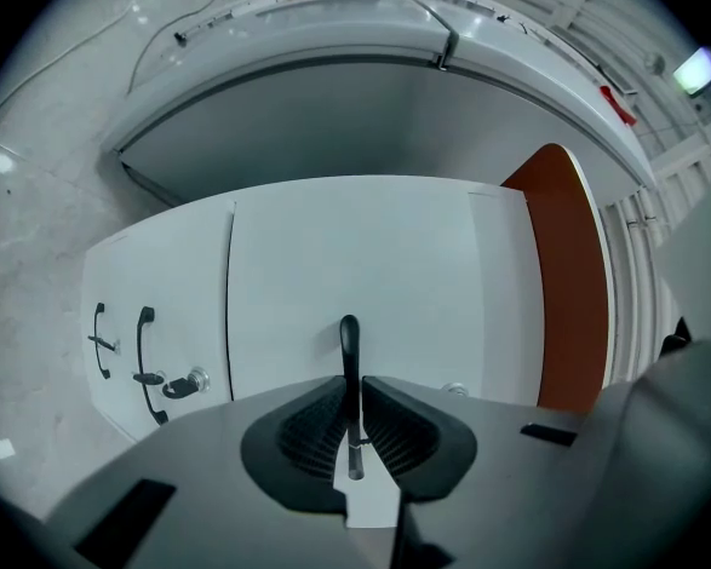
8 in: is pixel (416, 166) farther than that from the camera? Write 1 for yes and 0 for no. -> 1
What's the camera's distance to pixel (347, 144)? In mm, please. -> approx. 317 mm
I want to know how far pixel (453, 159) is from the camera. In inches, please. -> approx. 13.3 in
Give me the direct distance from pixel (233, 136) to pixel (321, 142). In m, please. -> approx. 0.175 m
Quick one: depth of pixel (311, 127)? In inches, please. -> approx. 10.6 in
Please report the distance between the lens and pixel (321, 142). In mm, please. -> approx. 308 mm
